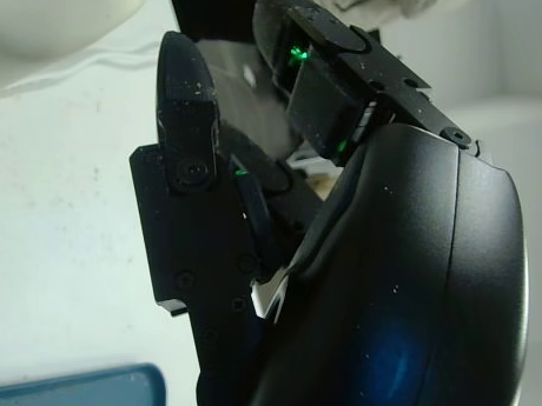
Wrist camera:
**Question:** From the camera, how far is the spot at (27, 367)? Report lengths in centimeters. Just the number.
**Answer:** 23

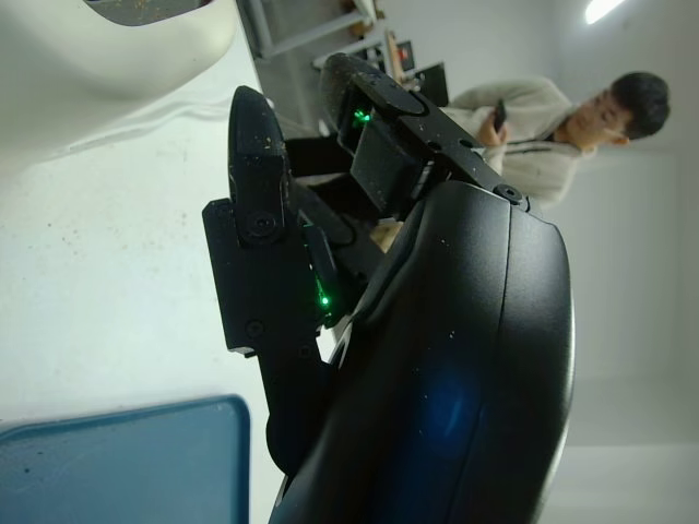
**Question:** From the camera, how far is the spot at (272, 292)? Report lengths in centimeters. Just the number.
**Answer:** 7

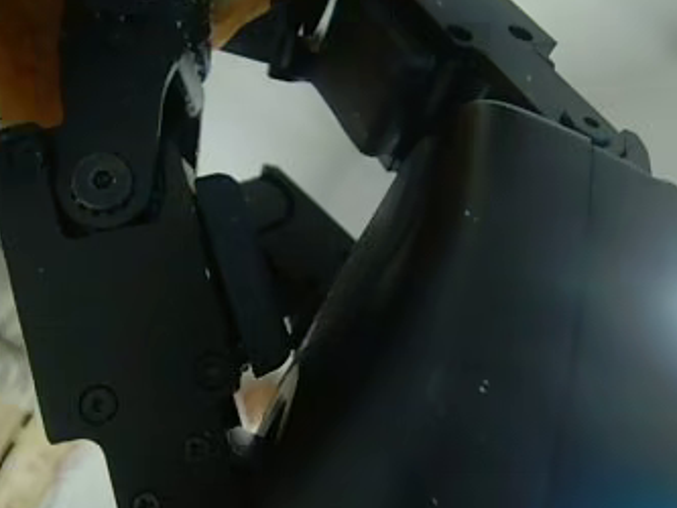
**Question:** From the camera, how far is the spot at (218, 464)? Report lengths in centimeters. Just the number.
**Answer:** 7

